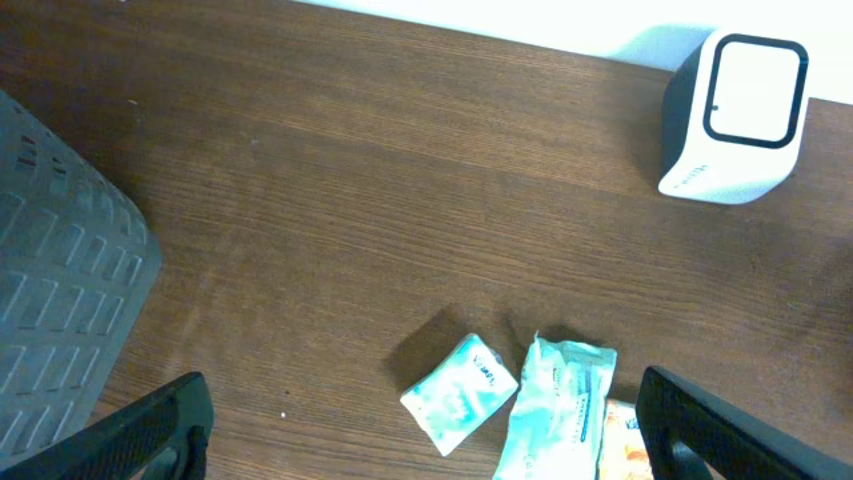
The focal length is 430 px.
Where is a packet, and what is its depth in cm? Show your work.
Location: (455, 399)
Edge pixels: (421, 428), (498, 356)
Apparent span = √((498 − 421)² + (428 − 356)²) = 105 px
True span ≈ 7.7 cm
Depth = focal length × true span ÷ apparent span = 430 × 7.7 ÷ 105 = 31.5 cm
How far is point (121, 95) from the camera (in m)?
0.41
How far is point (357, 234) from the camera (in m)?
0.38
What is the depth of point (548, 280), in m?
0.38
